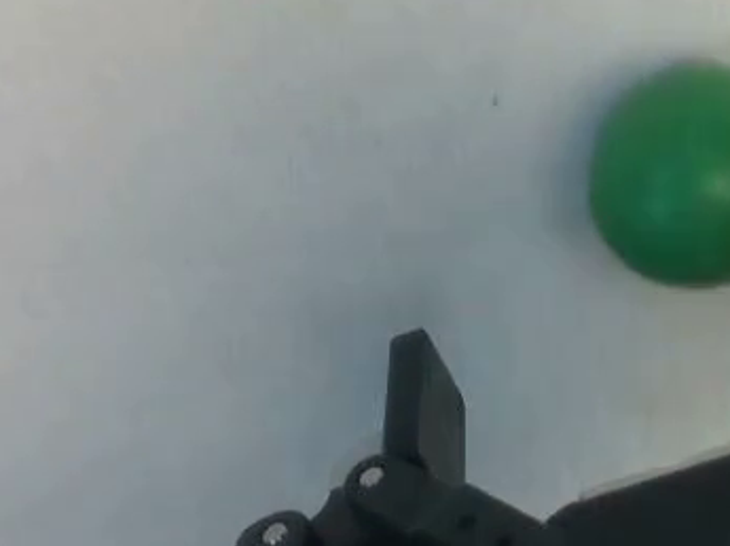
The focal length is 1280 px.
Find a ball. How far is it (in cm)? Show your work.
Location: (699, 170)
Opposite edges: (700, 62), (700, 286)
Apparent size = 286 − 62 = 224 px
Real size ≈ 4.2 cm
Distance from the camera = focal length × real size ÷ apparent size = 1280 × 4.2 ÷ 224 = 24.0 cm
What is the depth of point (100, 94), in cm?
27.4
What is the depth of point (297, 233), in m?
0.29
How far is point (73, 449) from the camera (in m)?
0.34
